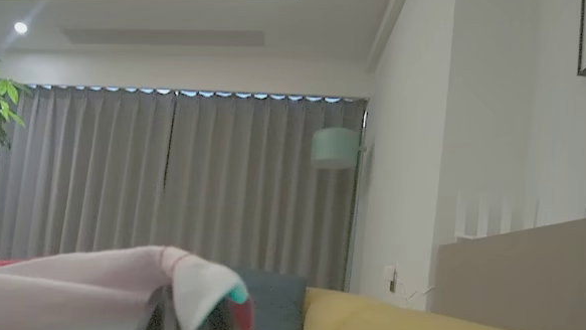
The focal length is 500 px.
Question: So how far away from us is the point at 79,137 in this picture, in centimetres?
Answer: roughly 385.9 centimetres

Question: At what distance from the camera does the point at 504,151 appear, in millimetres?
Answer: roughly 1854 millimetres

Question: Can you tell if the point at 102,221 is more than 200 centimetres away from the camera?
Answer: yep

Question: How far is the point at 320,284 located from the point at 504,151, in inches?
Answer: roughly 80.8 inches

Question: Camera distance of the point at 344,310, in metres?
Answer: roughly 1.680 metres

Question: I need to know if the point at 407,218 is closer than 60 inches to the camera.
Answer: nope

